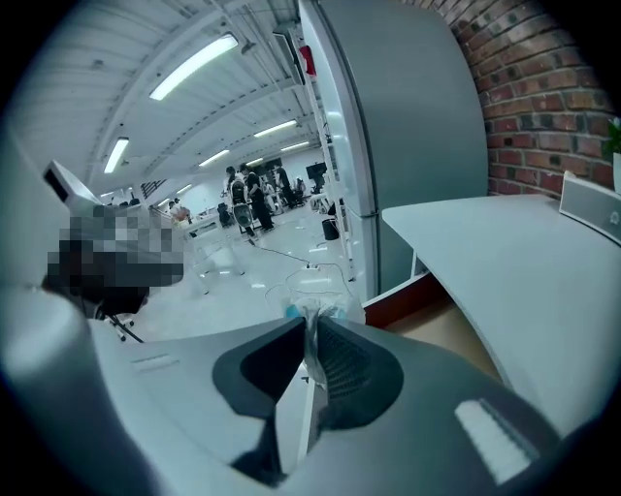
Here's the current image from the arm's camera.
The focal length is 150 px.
**Question:** Depth reading at the drawer at 441,325 in centimetres? Digits only.
**Answer:** 22.5

**Question:** how far away is the point at 413,322 from the drawer at 441,325
(Unit: centimetres) Digits only.
**Answer:** 6.5

**Question:** Depth of the point at 414,168 from the viewer in centimetres? Digits only.
**Answer:** 34.8

**Question:** In three-dimensional space, how far apart are the point at 203,293 and the point at 441,270 in centimetres? Digits only.
**Answer:** 200.7

**Question:** please estimate depth for the point at 413,322
(Unit: centimetres) Digits only.
**Answer:** 27.9

**Question:** please estimate depth for the point at 318,223
(Unit: centimetres) Digits only.
**Answer:** 275.7

**Question:** Looking at this photo, is the point at 441,270 or the point at 203,293 farther from where the picture was taken?
**Answer:** point at 203,293

